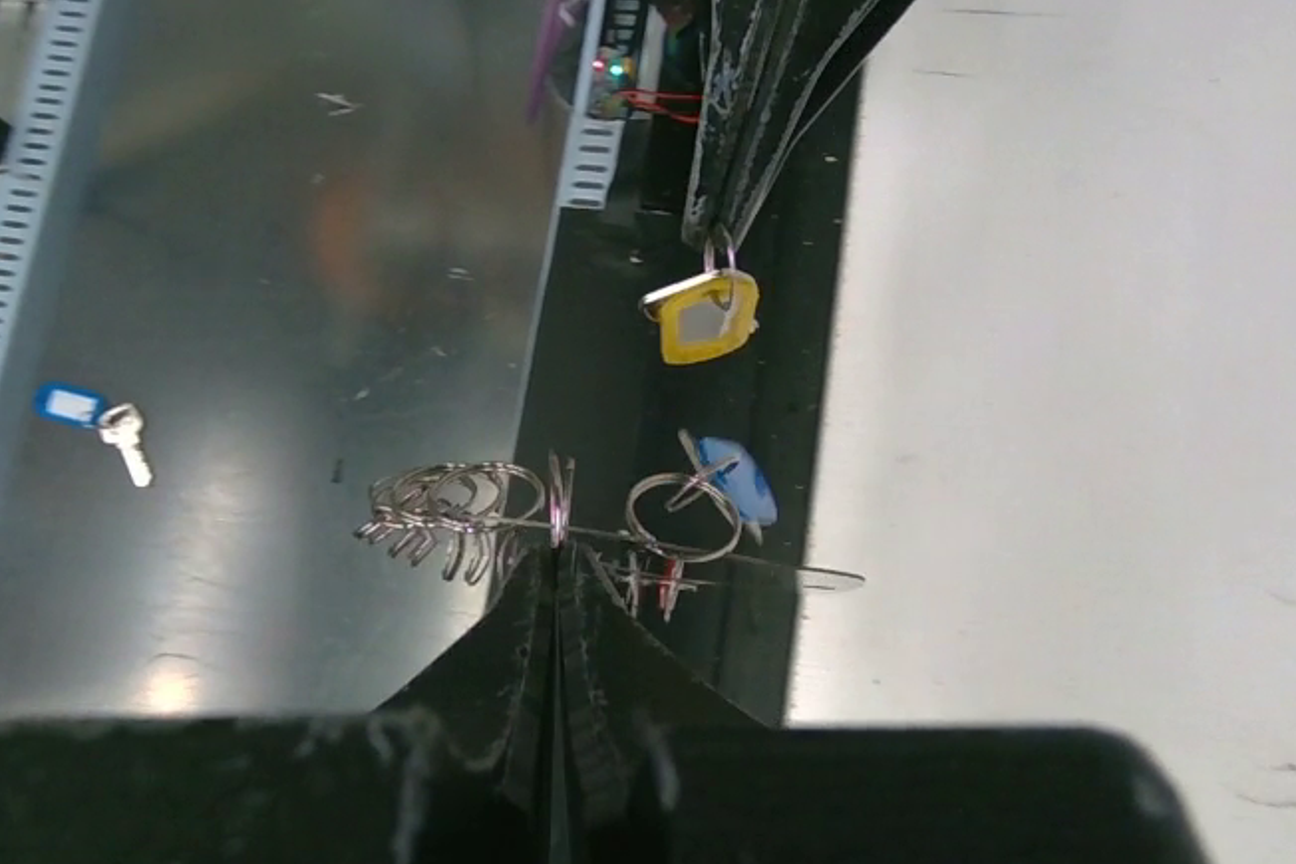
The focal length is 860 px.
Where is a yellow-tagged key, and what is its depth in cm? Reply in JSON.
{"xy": [702, 308], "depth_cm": 18.9}
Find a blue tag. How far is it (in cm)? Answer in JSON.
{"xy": [70, 404], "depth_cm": 52.3}
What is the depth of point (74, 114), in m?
0.566
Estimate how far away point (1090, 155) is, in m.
0.465
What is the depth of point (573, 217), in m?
0.498
